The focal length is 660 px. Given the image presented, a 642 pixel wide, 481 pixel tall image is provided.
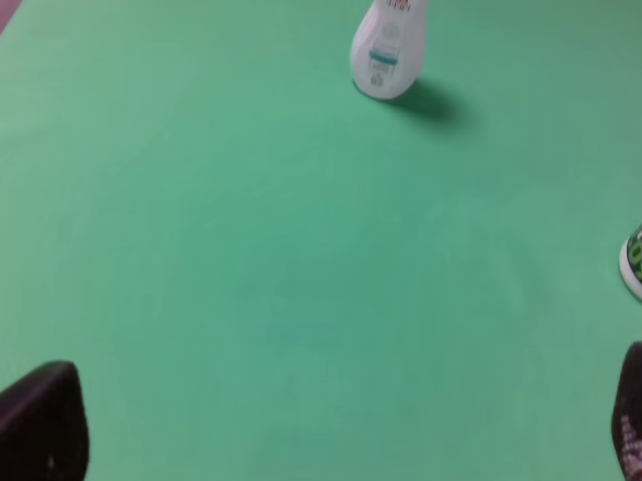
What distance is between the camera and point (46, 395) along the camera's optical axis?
0.350ft

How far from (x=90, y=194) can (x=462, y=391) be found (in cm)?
24.3

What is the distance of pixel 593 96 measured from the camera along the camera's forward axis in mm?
497

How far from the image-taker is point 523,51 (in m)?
0.51

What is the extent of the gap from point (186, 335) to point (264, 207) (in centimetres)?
9.4

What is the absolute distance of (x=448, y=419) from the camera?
1.169 ft

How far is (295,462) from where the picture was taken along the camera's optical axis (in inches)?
13.18

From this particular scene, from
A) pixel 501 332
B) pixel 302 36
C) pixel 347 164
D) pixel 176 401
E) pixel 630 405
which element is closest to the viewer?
pixel 630 405

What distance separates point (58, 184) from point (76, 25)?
0.13 m

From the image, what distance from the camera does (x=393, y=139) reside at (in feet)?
1.48

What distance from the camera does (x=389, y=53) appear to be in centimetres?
43.0

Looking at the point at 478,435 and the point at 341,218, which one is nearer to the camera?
the point at 478,435

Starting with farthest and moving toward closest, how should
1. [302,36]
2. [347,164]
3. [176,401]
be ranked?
[302,36] > [347,164] > [176,401]

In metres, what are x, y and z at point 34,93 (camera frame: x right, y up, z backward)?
(-0.183, 0.094, -0.429)

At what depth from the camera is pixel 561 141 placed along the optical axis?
1.540ft

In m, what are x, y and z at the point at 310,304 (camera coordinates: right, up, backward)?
(-0.006, -0.037, -0.379)

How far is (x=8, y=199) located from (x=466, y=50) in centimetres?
33.6

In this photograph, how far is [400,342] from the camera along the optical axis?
37.4 cm

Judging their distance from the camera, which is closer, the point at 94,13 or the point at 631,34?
the point at 94,13

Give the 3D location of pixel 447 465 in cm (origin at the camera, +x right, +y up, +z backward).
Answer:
(6.5, -11.6, -34.4)

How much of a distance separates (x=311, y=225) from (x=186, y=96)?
0.13m

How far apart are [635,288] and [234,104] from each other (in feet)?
0.92

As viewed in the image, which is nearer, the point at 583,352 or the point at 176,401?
the point at 176,401
